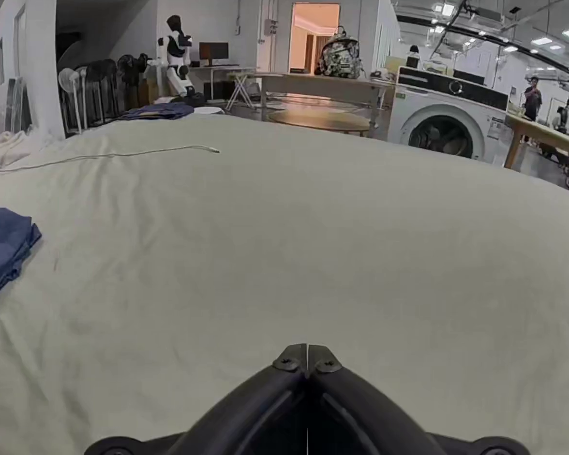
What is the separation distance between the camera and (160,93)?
441.5 centimetres

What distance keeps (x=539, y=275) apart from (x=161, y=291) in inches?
20.20

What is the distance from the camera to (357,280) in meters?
0.29

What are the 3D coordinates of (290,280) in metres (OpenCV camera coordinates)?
(0.006, 0.057, 0.295)

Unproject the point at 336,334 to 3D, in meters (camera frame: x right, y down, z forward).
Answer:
(0.047, 0.099, 0.237)

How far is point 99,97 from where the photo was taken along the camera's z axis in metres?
3.62

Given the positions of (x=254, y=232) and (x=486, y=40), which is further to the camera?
(x=486, y=40)

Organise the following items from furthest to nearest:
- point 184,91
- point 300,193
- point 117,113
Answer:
point 117,113 → point 184,91 → point 300,193

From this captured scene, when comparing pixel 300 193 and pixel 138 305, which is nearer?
pixel 138 305

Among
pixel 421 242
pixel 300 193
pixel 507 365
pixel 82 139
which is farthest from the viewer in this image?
pixel 82 139

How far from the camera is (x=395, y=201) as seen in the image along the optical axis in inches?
18.15

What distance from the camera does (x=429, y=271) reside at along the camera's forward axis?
308mm

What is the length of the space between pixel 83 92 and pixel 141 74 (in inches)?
42.89

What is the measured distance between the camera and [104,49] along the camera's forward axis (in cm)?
424.3

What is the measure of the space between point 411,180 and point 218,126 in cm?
63.2

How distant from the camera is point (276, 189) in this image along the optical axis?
0.48 m

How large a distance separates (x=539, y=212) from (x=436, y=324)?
51.8 centimetres

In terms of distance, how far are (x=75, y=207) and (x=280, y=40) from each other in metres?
6.82

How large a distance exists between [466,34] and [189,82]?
24.142 feet

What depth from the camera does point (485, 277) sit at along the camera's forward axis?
29.4 cm

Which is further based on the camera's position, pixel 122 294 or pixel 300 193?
pixel 300 193

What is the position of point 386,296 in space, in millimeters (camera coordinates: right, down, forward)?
(109, 75, 276)

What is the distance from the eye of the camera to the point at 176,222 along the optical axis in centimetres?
37.9
